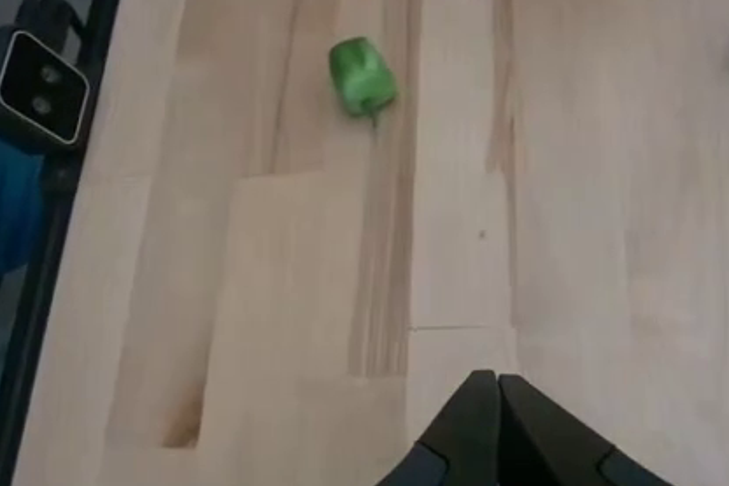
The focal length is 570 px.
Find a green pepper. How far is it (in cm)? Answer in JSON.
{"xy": [365, 83], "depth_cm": 26.6}
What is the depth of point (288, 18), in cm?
31.0
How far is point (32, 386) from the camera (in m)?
0.27
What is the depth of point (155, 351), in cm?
26.8
